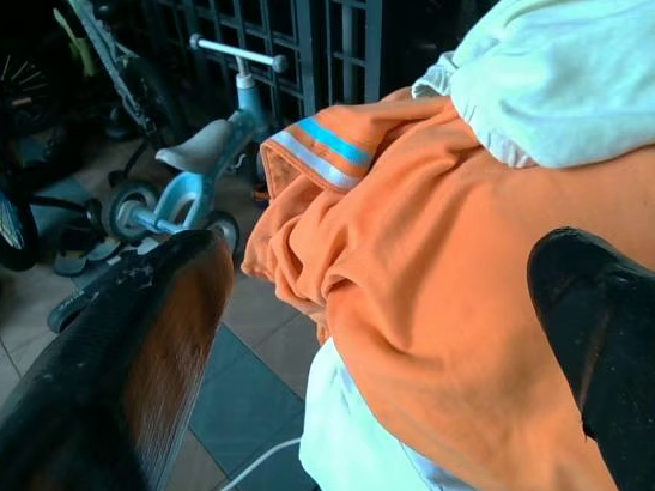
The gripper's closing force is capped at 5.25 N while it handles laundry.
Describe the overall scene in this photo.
Two dark gripper jaws reach in from the bottom corners and the right edge toward a draped orange garment, with pale fabric above and below it. Behind it, a small ride-on bike and other wheeled items stand on a tiled floor in front of a dark metal grille.
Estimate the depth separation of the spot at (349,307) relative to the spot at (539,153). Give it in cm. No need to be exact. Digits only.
4
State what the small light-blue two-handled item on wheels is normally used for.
A young child riding
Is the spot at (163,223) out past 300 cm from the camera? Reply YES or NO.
NO
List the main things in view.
In view are an orange garment, pale fabric, a small light-blue ride-on bike, other bike wheels, some footwear, a dark metal grille, a white cable, a tiled floor and two gripper jaws.
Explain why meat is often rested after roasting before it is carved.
Resting lets the juices settle through the meat, so less runs out when it is carved.
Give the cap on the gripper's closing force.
The closing force is capped at 5.25 N.
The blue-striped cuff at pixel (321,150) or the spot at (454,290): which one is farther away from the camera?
blue-striped cuff at pixel (321,150)
